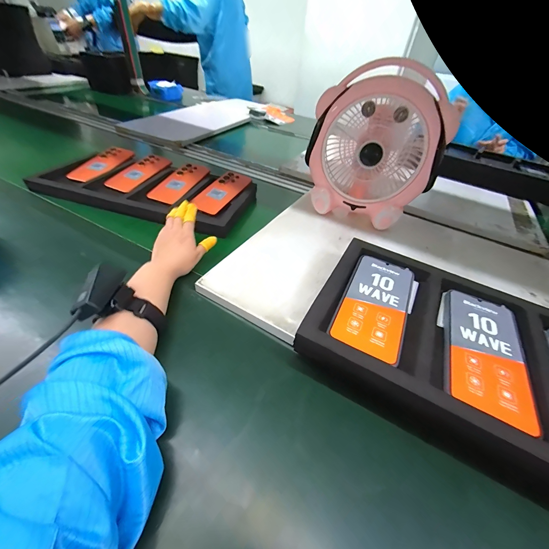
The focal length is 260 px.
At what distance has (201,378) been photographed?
0.320 meters

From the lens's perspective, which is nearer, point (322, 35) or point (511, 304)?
point (511, 304)

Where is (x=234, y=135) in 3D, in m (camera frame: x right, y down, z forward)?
(-0.188, -0.653, 1.215)

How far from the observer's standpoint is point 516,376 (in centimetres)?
26.8

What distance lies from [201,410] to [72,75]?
6.645 feet

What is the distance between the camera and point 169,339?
34.3cm

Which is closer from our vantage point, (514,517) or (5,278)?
(514,517)

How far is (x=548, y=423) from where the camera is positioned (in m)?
0.230

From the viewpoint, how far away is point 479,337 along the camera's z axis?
30.2 cm

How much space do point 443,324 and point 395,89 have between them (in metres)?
0.394

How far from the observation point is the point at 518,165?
852mm

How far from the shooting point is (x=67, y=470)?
0.598ft

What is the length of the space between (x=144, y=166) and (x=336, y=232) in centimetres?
53.6

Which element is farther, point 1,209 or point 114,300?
point 1,209

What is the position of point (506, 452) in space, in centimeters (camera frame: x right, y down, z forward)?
(19.7, 15.2, 21.9)

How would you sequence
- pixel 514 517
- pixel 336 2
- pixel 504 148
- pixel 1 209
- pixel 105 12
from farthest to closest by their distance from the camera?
pixel 336 2
pixel 105 12
pixel 504 148
pixel 1 209
pixel 514 517

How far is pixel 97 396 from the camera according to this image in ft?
0.721

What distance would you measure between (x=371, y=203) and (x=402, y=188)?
0.205 ft

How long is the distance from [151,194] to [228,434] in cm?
54.5

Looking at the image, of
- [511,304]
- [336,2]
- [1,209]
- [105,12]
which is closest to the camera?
[511,304]

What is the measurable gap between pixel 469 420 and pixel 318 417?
0.469 feet

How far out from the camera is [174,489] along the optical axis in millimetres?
245

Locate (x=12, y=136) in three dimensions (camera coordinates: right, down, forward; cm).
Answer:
(-124.0, -65.1, 121.8)
